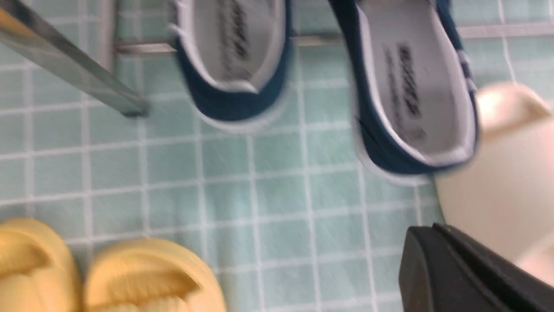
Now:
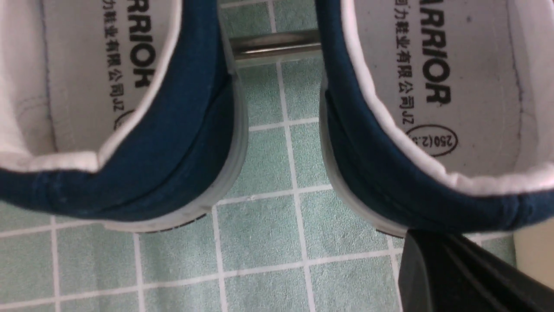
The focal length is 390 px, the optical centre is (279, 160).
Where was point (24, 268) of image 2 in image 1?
[103, 160]
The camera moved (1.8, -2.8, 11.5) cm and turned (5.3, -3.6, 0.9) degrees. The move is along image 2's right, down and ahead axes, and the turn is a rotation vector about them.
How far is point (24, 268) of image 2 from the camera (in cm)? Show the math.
In image 1: (103, 160)
Lens distortion: small
Corrected for the turn = (103, 160) rotated by (-5.3, 3.6, -0.9) degrees = (131, 198)
Disparity in x = 131 − 24 = 107 px
Pixels from centre = 131 − 279 = -148 px
Depth = (focal length × move right − pixels from centre × move ahead) ÷ disparity = (390 × 1.8 − (-148) × 11.5) ÷ 107 = (702 − (-1702)) ÷ 107 = 2404 ÷ 107 = 22.5 cm
